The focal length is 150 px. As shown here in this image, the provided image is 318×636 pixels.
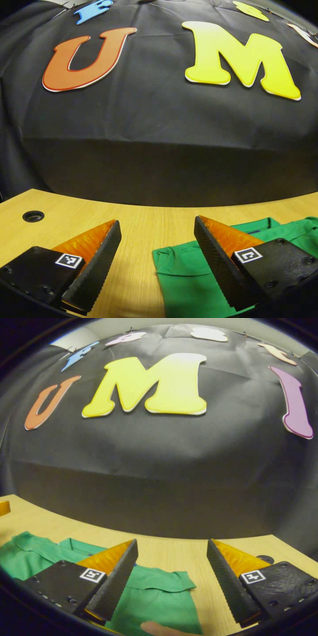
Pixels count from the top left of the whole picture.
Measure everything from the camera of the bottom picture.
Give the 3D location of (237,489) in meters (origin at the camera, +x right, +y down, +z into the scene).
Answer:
(0.182, 0.033, 0.293)

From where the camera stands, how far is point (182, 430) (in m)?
0.292

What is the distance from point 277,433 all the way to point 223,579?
0.370m

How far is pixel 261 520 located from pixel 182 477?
0.279 meters

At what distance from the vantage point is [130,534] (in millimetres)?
358

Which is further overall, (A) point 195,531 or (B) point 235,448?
(A) point 195,531

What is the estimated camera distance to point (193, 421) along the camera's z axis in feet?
0.946

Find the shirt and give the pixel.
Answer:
[156,601]

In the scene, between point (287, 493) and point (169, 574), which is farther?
point (287, 493)

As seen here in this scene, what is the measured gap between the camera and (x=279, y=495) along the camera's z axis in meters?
0.277

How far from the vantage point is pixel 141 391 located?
31.0 centimetres

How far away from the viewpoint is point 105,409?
321 mm

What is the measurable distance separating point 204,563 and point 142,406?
43.5 centimetres

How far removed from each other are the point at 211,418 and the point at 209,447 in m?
0.082

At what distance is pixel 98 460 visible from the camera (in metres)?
0.316

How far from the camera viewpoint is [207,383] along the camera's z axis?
0.283m

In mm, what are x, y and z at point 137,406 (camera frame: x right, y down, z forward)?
(-57, -200, 312)

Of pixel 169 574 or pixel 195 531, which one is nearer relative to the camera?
pixel 169 574
